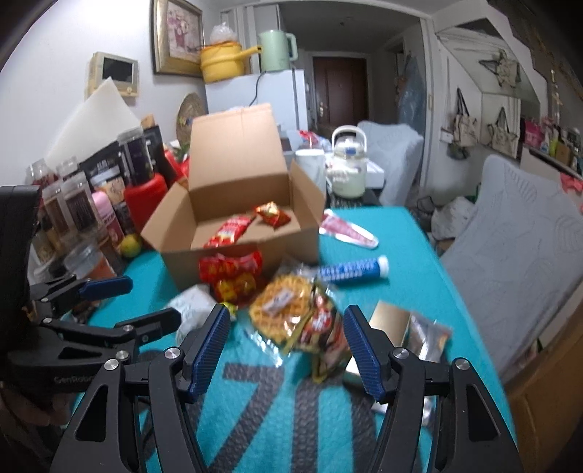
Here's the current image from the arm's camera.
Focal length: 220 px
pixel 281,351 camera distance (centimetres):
24.2
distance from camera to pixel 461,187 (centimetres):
159.0
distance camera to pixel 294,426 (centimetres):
16.7
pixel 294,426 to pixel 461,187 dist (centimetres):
230.0
